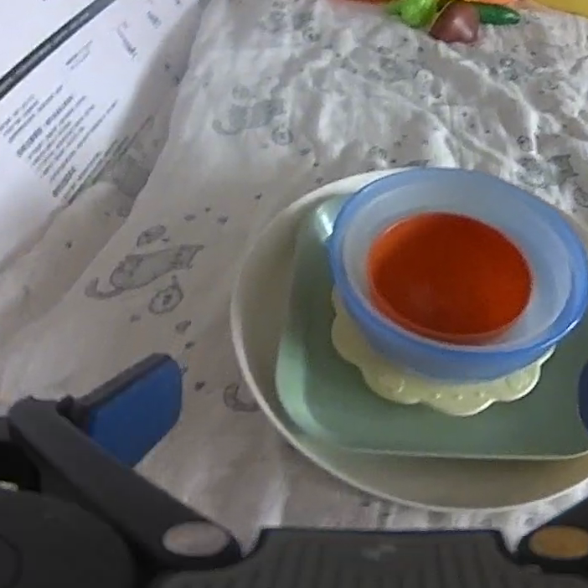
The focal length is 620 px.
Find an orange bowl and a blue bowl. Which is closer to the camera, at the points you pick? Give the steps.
Orange bowl: pixel (447, 275), depth ~ 24.4 cm
Blue bowl: pixel (456, 351), depth ~ 20.7 cm
Comparison: 20.7 < 24.4
Closer: blue bowl
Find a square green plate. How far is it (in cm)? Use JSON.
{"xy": [337, 393], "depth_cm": 23.5}
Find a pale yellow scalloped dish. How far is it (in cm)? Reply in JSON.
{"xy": [456, 393], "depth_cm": 23.0}
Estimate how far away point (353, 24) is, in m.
0.485
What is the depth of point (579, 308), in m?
0.222
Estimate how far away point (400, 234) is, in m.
0.248
